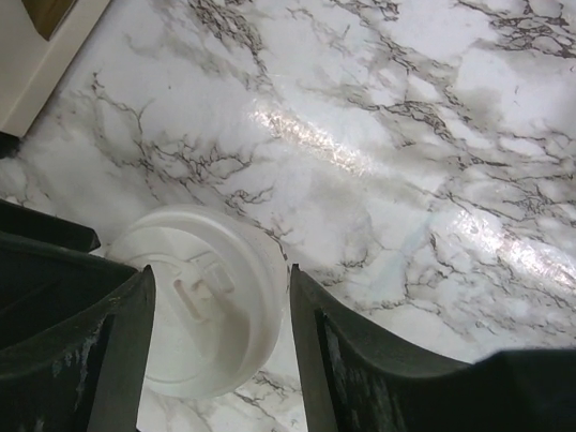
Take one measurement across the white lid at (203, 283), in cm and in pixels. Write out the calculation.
Actual size ≈ 8.6 cm
Opposite edges: (181, 205), (234, 387)
Size in pixels = √((234 − 181)² + (387 − 205)²) = 190 px
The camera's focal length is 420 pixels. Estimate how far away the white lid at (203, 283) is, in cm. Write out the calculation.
Depth = focal length × actual size / size in pixels = 420 × 8.6 / 190 = 19.0 cm
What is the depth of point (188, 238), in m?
0.18
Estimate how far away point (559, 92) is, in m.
0.24
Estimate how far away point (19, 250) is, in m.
0.15
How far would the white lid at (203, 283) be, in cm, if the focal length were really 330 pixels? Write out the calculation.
Depth = focal length × actual size / size in pixels = 330 × 8.6 / 190 = 14.9 cm
